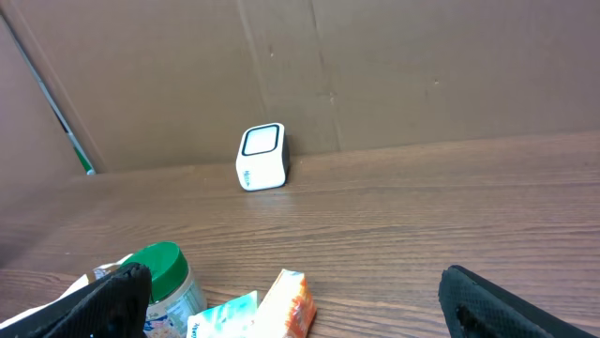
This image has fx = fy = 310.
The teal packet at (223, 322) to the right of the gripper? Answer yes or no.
No
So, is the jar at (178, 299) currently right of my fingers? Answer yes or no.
No
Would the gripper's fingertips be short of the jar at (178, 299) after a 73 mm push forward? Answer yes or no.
Yes
